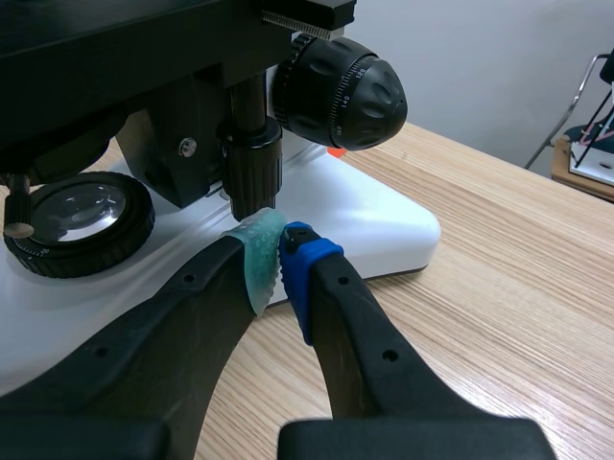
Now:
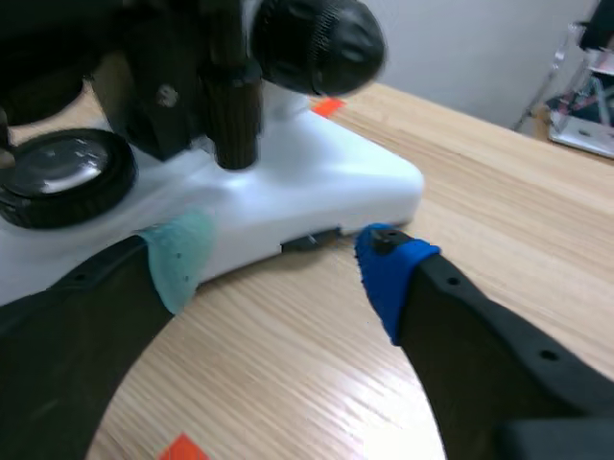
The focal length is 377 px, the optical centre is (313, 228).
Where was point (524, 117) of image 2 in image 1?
[543, 147]
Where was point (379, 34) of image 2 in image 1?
[400, 91]
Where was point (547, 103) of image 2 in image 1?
[567, 133]
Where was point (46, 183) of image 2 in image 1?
[66, 231]
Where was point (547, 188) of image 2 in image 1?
[567, 234]
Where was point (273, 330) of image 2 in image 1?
[282, 378]
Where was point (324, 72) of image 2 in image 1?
[344, 127]
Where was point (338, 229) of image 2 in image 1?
hidden
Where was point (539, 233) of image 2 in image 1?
[558, 283]
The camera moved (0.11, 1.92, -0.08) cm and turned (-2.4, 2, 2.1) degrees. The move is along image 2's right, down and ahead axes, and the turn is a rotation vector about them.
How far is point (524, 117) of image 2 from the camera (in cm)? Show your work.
In image 1: (543, 147)
Lens distortion: small
Corrected for the turn = (543, 147) rotated by (2.4, -2, -2.1) degrees = (524, 124)
Disparity in y = 124 - 117 = 7 px, too small to triangulate
Depth by eye ≈ 108.0 cm
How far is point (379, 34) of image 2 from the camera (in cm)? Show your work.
In image 1: (400, 91)
Lens distortion: small
Corrected for the turn = (400, 91) rotated by (2.4, -2, -2.1) degrees = (382, 71)
Disparity in y = 71 - 34 = 37 px
Pixels from centre = 71 - 228 = -157 px
Depth = (focal length * move down - pixels from centre * move ahead) / disparity = (377 * 1.92 - (-157) * (-0.08)) / 37 = (723.84 - 12.56) / 37 = 711.28 / 37 = 19.2 cm
